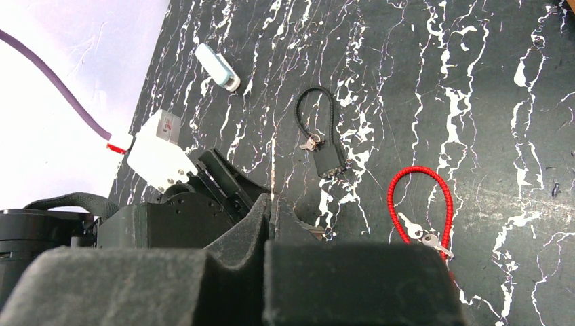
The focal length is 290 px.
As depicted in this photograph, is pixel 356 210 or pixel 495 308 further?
pixel 356 210

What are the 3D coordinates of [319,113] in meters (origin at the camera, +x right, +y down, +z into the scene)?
(0.044, -0.072, 0.407)

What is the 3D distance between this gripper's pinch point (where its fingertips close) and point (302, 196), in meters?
0.243

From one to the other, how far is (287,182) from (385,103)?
16.3 cm

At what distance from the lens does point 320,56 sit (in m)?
0.431

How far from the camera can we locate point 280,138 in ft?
1.430

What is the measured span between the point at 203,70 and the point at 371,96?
375 mm

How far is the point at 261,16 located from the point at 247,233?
0.532 meters

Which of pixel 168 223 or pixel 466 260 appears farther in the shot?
pixel 466 260

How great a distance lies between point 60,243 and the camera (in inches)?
7.55

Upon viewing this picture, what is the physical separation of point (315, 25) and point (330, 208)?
28.3 centimetres

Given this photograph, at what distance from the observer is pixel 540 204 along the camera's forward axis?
25.1 centimetres

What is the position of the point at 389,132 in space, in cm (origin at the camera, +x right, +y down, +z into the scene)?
(11.9, -3.9, 34.4)

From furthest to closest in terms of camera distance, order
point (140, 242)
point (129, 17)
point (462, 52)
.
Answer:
point (129, 17), point (462, 52), point (140, 242)

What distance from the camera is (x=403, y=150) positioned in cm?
32.9

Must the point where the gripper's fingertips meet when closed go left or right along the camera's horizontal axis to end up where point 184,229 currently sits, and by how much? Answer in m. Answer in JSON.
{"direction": "left", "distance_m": 0.054}

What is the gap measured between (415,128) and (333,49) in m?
0.174

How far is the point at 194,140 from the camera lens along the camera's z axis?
55.5 cm

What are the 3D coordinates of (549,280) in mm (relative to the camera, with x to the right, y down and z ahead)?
(212, 92, 236)

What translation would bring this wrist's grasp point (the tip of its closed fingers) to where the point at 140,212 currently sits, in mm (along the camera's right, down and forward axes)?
(-72, 8, 10)

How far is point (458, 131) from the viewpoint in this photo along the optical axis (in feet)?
0.989

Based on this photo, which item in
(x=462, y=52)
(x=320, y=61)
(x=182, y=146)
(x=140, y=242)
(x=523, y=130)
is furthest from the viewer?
(x=182, y=146)

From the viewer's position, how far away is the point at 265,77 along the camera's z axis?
0.487 metres

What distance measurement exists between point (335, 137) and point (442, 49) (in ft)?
0.513

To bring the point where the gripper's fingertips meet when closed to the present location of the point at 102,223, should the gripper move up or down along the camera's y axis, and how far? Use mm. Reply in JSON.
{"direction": "down", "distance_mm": 22}

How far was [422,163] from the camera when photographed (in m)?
0.314

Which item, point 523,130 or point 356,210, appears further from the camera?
point 356,210
